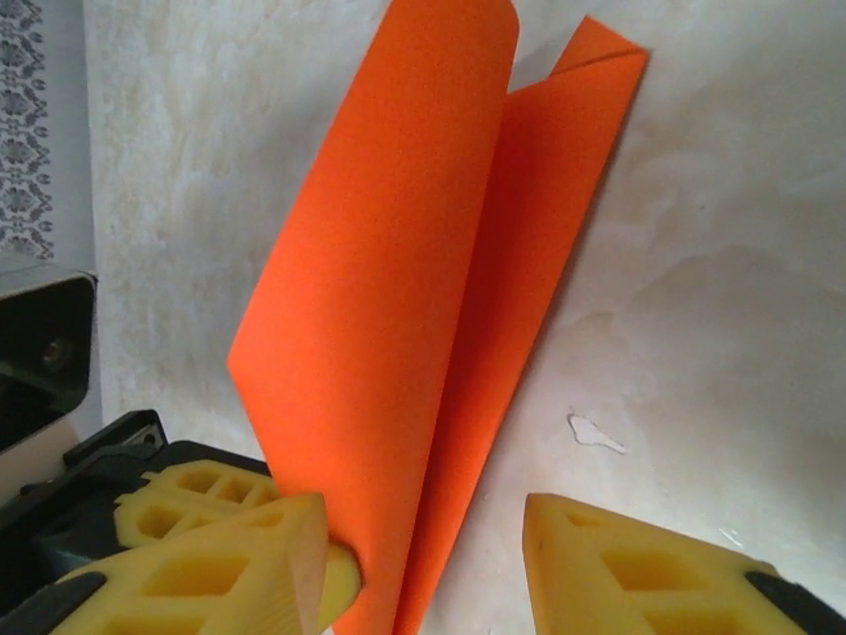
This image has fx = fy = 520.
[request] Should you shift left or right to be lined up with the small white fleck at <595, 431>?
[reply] Right
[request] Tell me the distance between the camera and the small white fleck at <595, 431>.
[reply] Approximately 0.130 m
